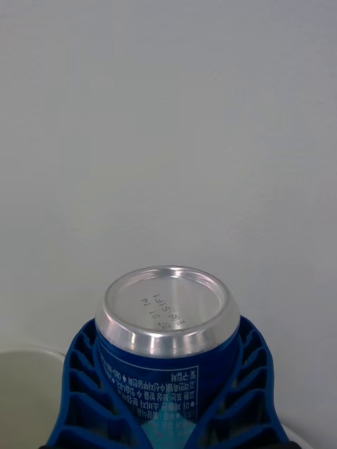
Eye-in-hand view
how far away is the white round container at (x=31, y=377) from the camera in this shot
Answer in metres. 0.325
